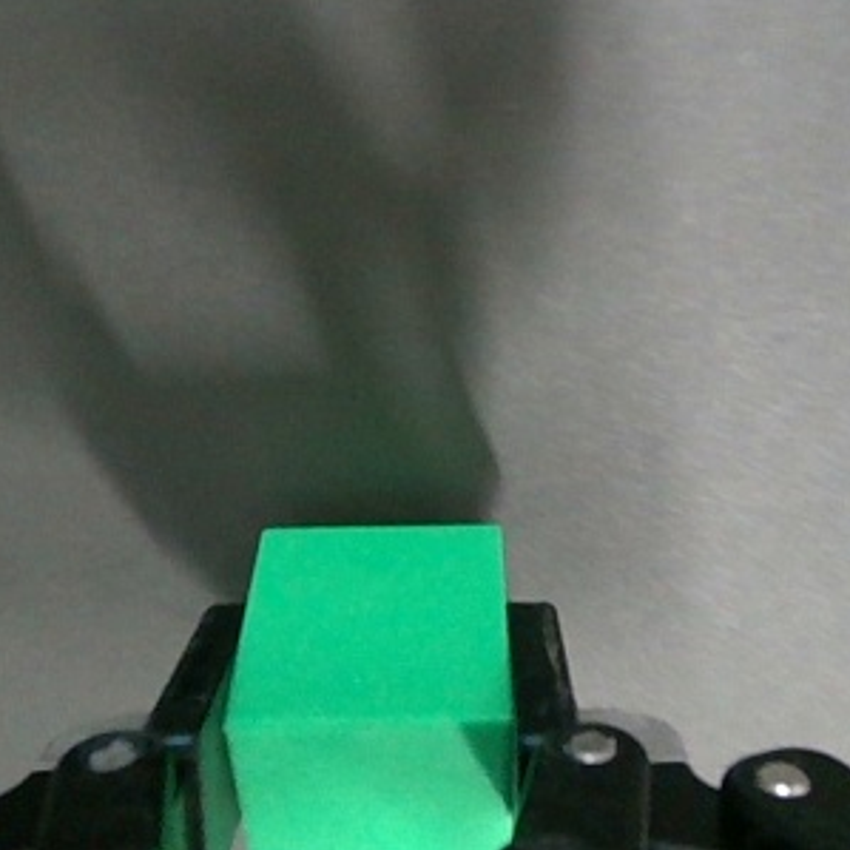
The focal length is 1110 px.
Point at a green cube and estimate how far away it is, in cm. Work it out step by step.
Position in the image: (370, 700)
Edges: (222, 714), (512, 709)
Size in pixels = sqrt((512 - 222)^2 + (714 - 709)^2) = 290 px
Actual size ≈ 3.5 cm
Depth = focal length * actual size / size in pixels = 1110 * 3.5 / 290 = 13.4 cm
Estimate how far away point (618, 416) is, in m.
0.157
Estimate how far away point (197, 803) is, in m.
0.127
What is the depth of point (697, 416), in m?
0.157
